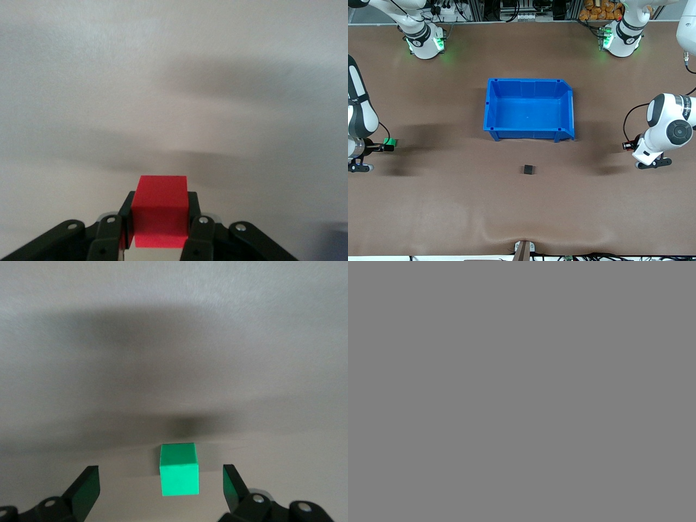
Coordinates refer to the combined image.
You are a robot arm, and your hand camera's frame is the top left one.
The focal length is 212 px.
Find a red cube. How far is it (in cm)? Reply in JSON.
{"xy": [160, 209], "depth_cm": 12.9}
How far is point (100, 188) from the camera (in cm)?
22.4
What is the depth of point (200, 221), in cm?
11.6
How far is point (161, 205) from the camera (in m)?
0.130
